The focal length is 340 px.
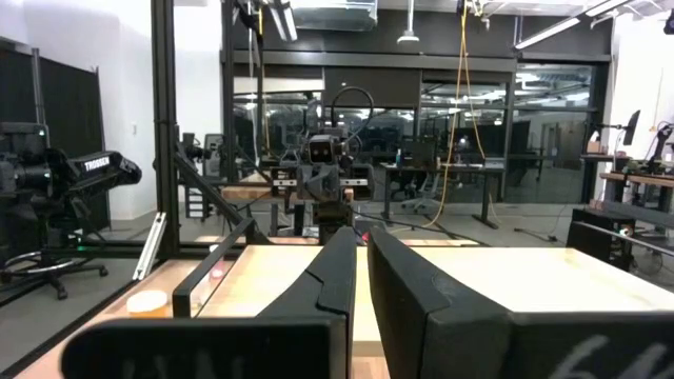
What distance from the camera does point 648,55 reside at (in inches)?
162.74

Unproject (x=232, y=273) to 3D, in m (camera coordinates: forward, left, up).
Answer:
(0.327, 0.098, -0.082)

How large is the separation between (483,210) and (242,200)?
380.9cm

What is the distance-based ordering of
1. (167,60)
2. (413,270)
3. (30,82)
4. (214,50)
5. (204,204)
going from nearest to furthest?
(413,270) → (167,60) → (204,204) → (30,82) → (214,50)

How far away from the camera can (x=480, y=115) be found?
486.5 centimetres

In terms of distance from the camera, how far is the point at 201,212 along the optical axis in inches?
75.84

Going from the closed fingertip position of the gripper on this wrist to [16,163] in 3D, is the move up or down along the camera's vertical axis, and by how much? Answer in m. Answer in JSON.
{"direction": "up", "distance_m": 0.062}

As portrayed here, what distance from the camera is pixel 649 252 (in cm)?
323.5

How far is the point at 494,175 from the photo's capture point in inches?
186.64

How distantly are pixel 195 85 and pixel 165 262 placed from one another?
393.3 centimetres

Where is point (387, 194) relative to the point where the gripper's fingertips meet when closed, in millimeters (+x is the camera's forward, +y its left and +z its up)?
(4534, -691, -80)

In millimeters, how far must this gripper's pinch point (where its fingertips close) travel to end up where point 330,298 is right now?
48

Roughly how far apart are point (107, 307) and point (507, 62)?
17.819ft

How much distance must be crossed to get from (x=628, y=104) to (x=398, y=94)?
9.408ft

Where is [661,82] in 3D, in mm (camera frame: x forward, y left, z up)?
(3846, -3702, 1179)

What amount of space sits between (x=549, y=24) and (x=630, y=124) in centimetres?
206.7

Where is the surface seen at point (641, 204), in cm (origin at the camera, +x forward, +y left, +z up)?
(325.2, -294.4, -17.2)

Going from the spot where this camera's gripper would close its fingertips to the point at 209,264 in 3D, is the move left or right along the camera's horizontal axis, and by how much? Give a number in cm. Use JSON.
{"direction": "left", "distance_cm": 10.8}

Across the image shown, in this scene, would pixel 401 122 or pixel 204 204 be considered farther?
pixel 401 122

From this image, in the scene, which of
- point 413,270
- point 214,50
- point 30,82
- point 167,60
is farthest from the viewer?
point 214,50

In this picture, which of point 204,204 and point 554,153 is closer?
point 204,204

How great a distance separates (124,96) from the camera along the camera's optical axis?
12.385 ft

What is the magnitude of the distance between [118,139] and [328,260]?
4433 mm

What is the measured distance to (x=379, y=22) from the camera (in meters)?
4.69

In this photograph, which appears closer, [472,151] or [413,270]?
[413,270]

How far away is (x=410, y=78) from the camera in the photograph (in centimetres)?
476.2

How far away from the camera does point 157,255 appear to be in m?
0.74
